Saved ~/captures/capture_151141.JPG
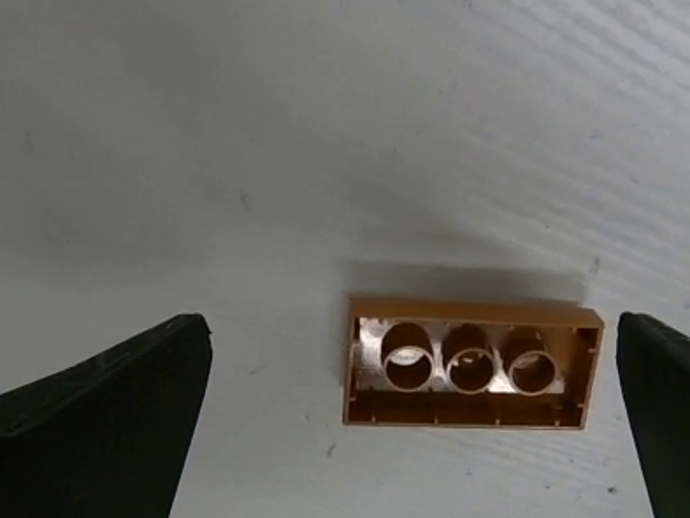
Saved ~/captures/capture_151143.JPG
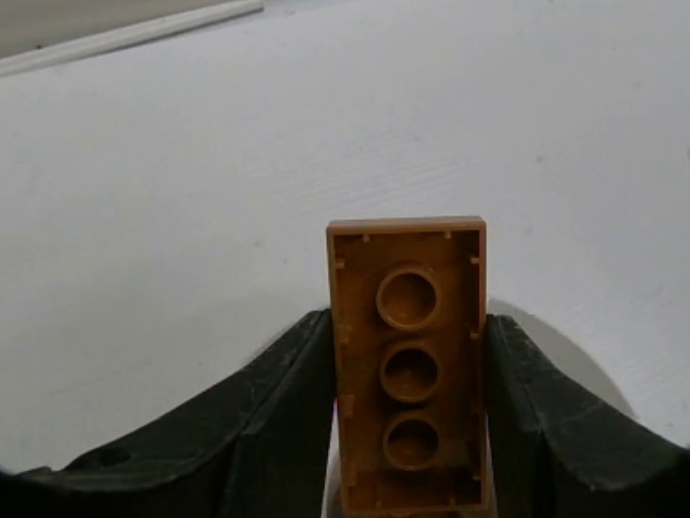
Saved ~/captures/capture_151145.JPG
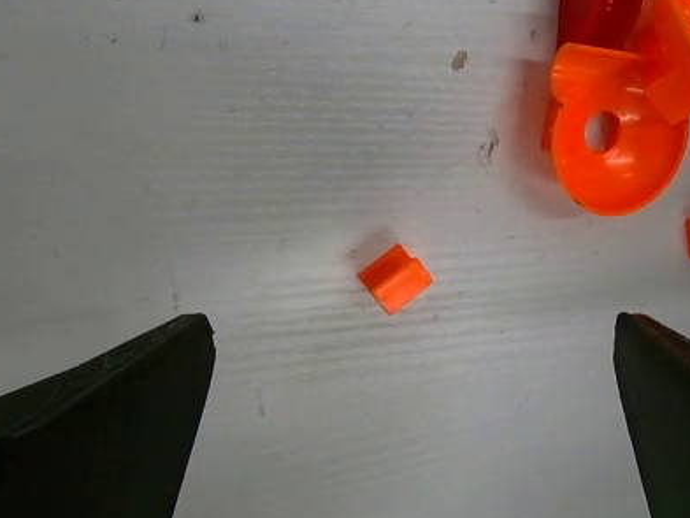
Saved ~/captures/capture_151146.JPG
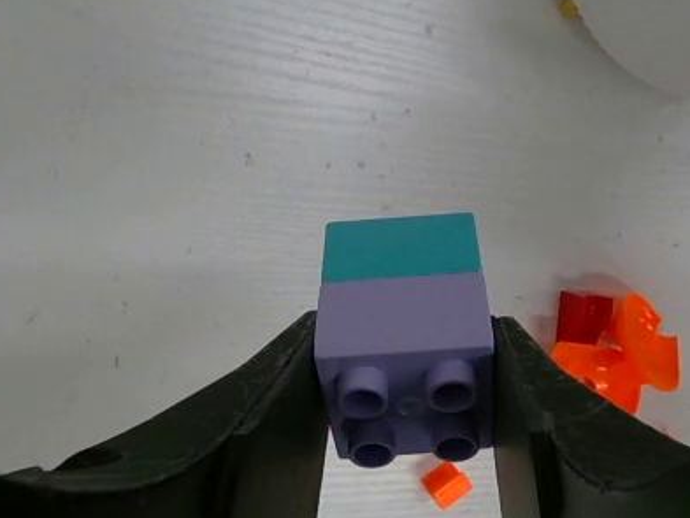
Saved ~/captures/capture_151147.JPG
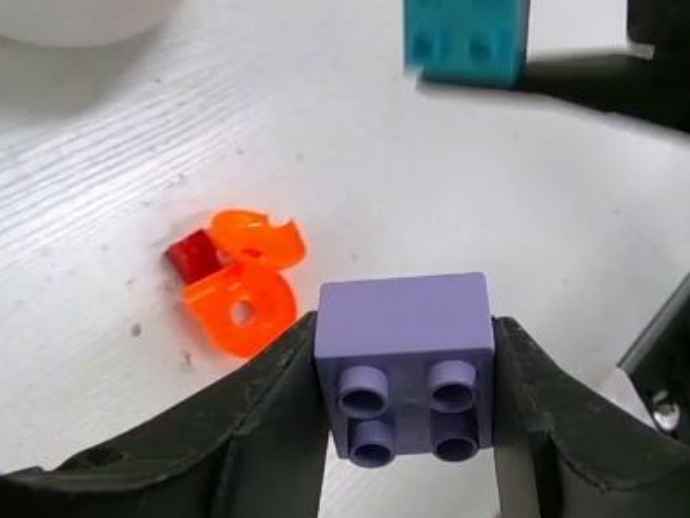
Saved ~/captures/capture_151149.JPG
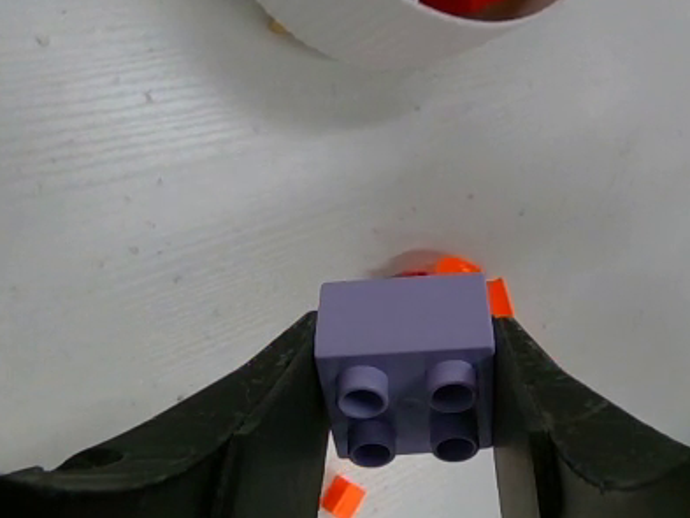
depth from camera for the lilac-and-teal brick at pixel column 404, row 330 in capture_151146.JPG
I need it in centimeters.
12.4 cm
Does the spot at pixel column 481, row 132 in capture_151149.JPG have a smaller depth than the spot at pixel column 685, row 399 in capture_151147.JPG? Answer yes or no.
yes
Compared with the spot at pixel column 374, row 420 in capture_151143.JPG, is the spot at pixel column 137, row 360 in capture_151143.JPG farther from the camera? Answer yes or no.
yes
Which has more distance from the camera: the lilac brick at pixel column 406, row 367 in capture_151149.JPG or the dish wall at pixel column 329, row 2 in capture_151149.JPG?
the dish wall
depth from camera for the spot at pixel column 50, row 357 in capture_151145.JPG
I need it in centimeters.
18.6 cm
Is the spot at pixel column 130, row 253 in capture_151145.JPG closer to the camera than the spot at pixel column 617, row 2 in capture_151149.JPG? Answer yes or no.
yes
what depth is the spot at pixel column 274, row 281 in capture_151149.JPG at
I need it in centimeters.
30.9 cm
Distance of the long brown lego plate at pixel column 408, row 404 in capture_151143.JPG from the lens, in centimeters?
14.4 cm
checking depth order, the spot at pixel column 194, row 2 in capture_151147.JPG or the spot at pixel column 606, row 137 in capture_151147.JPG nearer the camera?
the spot at pixel column 194, row 2 in capture_151147.JPG
